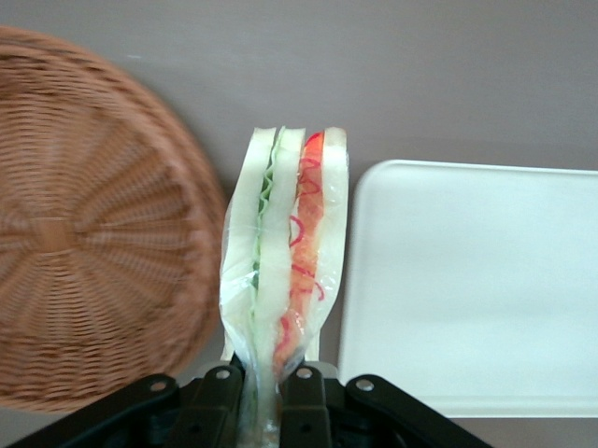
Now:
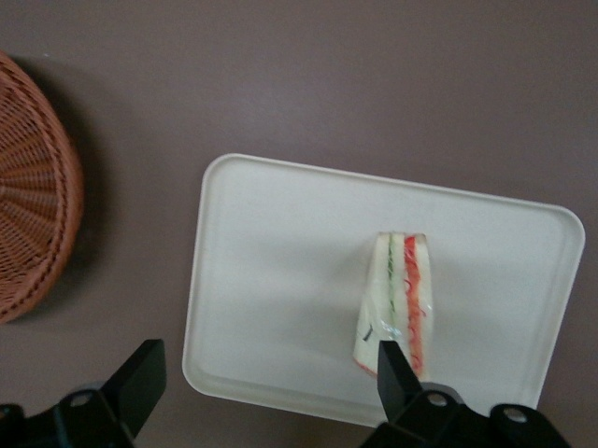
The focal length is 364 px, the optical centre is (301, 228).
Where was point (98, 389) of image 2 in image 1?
on the gripper
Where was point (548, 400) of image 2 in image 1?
out of view
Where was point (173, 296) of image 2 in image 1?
hidden
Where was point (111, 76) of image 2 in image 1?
[231, 76]
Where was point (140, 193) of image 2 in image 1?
hidden
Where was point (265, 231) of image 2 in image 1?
[427, 244]
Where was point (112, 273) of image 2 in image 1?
hidden
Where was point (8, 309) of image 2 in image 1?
hidden
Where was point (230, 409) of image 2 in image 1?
hidden
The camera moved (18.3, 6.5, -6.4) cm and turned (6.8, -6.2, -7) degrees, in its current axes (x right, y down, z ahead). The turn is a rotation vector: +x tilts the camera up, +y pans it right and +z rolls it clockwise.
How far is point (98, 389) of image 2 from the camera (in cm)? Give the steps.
Same point in image 1: it moves with the camera, so can't triangulate
Depth ~ 11.1 cm
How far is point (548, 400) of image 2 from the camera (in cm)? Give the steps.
Same point in image 1: out of view, so can't triangulate
Depth ~ 38.0 cm
